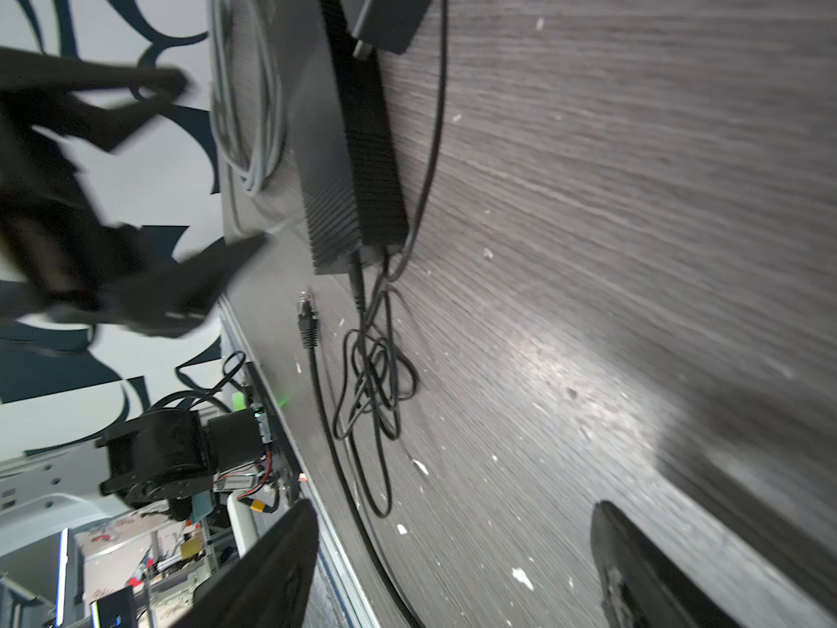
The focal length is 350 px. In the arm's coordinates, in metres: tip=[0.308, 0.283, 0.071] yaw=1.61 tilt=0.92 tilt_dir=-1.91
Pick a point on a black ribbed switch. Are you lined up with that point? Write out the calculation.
Black ribbed switch: at (364, 163)
Going straight down, the gripper lands at: (563, 448)
Offset right in the picture ≈ -0.096 m
Offset up in the picture ≈ 0.106 m
Picture right, in the arm's axes = (cos(yaw), sin(yaw)) = (cos(1.61), sin(1.61)) = (-0.039, 0.999)
Picture up, in the arm's axes = (-sin(yaw), cos(yaw)) = (-0.999, -0.039)
Move = offset right · picture right + offset up · picture up = -0.096 · (-0.039, 0.999) + 0.106 · (-0.999, -0.039) = (-0.102, -0.100) m
Target = tip + move = (0.308, 0.283) + (-0.102, -0.100) = (0.206, 0.183) m
Distance to move = √((-0.102)² + (-0.100)²) = 0.143 m
Lined up (within 0.02 m)? 0.143 ≥ 0.02, so no
